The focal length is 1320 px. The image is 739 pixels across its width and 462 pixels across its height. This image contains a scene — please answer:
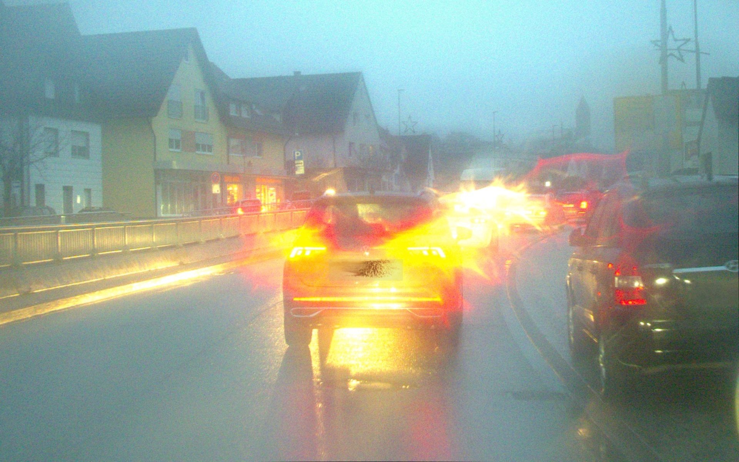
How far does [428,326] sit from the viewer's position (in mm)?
12579

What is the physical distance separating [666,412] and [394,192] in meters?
4.29

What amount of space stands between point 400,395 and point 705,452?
2.94 m

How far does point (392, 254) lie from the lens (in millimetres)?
12678

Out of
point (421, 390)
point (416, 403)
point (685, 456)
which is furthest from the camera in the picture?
point (421, 390)

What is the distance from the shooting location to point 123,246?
25.4m

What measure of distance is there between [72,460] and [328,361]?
194 inches

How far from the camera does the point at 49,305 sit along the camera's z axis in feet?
60.0

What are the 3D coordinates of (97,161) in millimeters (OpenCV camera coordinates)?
(-15347, -3637, 75060)

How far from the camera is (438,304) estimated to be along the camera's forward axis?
12.6 metres

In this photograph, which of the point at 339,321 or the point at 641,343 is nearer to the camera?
the point at 641,343

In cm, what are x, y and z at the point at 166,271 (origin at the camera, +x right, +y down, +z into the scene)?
(-401, 90, 2640)

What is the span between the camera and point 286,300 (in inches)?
501

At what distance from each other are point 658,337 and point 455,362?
147 inches

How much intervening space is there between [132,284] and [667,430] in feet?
52.6

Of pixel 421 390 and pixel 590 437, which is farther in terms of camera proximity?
pixel 421 390

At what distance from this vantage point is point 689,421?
9.04 m

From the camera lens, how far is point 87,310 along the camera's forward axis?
730 inches

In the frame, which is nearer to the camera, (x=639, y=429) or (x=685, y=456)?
(x=685, y=456)

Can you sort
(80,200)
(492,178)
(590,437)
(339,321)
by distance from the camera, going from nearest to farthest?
(590,437) < (339,321) < (492,178) < (80,200)

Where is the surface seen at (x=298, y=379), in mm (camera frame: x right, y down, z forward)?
(-618, 1377, 11980)

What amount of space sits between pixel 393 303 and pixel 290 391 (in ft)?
6.89

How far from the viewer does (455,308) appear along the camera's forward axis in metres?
12.7
